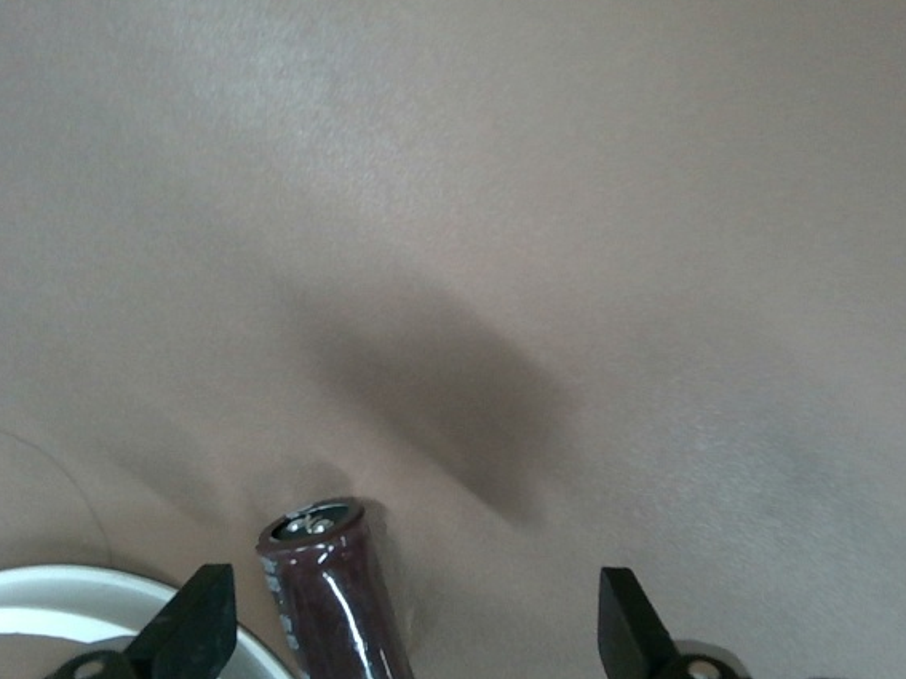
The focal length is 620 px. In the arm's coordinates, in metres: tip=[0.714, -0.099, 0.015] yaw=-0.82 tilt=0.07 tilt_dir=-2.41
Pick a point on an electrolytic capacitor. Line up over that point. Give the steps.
Electrolytic capacitor: at (325, 579)
Going straight down, the gripper lands at: (421, 563)
Offset right in the image: about -0.024 m
Offset up in the image: about 0.008 m, after correcting for the viewing angle (in raw pixels, the point is below the landing spot)
Image right, in the arm's axes = (cos(yaw), sin(yaw)) = (cos(-0.82), sin(-0.82)) = (0.682, -0.731)
Image up, in the arm's axes = (-sin(yaw), cos(yaw)) = (0.731, 0.682)
Move = offset right * image right + offset up * image up = -0.024 * (0.682, -0.731) + 0.008 * (0.731, 0.682) = (-0.011, 0.023) m
Target = tip + move = (0.714, -0.099) + (-0.011, 0.023) = (0.703, -0.076) m
Length of the move = sqrt((-0.011)^2 + 0.023^2) = 0.025 m
Already lined up (within 0.02 m)? 0.025 >= 0.02, so no
